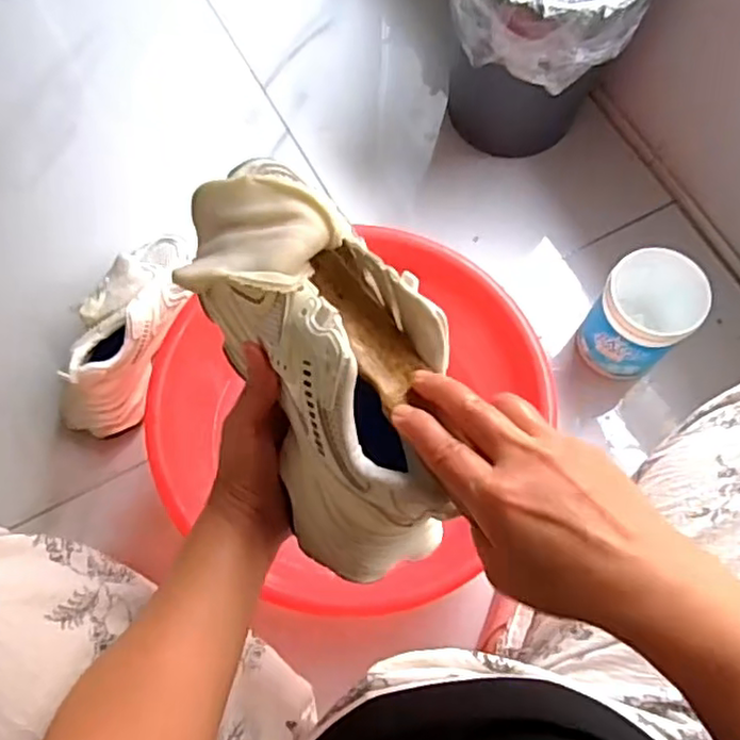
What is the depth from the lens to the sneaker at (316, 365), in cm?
40.6
